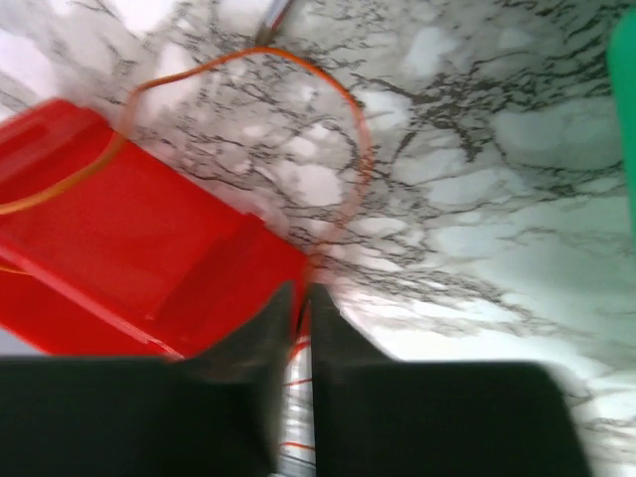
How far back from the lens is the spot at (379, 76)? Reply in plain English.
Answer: The distance between the lens and the spot at (379, 76) is 0.125 meters.
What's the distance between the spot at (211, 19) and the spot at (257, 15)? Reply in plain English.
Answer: The distance separating the spot at (211, 19) and the spot at (257, 15) is roughly 0.019 meters.
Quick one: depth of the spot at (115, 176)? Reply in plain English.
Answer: Looking through the camera, the spot at (115, 176) is about 0.174 meters away.
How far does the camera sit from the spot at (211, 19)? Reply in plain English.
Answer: Relative to the camera, the spot at (211, 19) sits at a depth of 0.133 meters.
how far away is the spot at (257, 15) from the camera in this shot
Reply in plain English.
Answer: From the viewpoint of this photo, the spot at (257, 15) is 0.126 meters away.
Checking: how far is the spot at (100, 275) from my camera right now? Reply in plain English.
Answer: The distance between the camera and the spot at (100, 275) comes out to 0.142 meters.
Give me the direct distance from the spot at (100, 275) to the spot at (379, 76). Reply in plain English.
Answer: The estimated distance from the spot at (379, 76) to the spot at (100, 275) is 0.121 meters.
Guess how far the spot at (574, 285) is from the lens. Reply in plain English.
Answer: The photo places the spot at (574, 285) at a depth of 0.149 meters.
